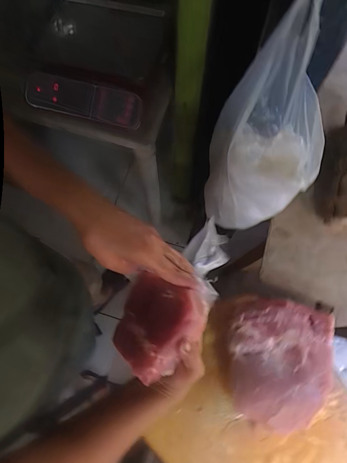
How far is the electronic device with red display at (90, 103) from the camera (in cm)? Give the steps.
Edges: (25, 87), (141, 113)
Actual size ≈ 30.3 cm
Apparent size = √((141 - 25)² + (113 - 87)²) = 119 px
Focal length ≈ 310 px
Depth = focal length · actual size / apparent size = 310 · 30.3 / 119 = 78.9 cm
